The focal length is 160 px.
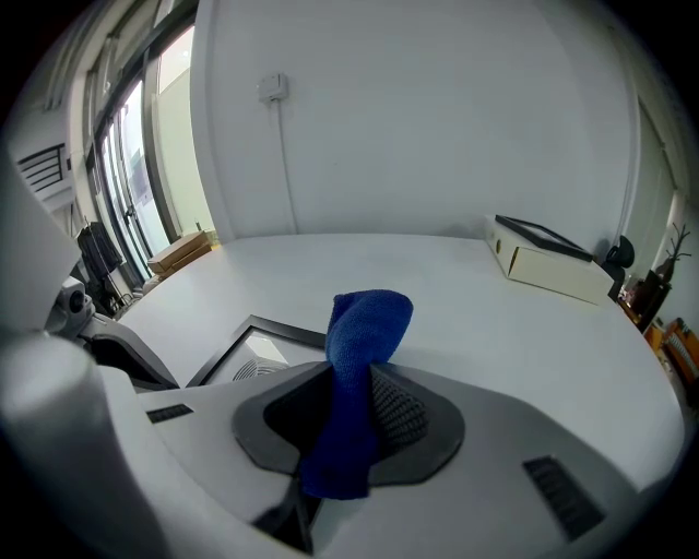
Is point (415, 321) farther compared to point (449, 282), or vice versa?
point (449, 282)

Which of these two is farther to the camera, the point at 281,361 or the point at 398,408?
the point at 281,361

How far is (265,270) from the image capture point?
311 millimetres

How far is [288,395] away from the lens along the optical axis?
0.062 meters

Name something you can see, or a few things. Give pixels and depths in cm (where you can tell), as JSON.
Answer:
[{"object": "blue cloth", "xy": [365, 333], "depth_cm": 10.7}, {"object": "cream box", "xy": [553, 268]}]

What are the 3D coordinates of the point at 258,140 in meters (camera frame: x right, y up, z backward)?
(-0.297, 0.450, -0.397)

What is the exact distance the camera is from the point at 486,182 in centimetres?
38.0

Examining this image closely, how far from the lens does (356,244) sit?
15.11 inches

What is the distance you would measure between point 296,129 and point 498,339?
2.129 ft

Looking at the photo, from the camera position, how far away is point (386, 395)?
0.248ft

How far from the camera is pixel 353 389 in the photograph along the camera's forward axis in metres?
0.092

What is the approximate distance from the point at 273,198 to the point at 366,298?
55.4 centimetres

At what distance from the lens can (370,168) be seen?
42.2 centimetres

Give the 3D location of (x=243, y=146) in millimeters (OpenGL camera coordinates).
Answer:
(-362, 448, -407)

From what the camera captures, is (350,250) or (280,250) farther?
(280,250)

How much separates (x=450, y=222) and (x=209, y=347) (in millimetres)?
639

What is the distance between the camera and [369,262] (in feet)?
0.978

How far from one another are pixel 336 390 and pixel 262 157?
0.640 metres
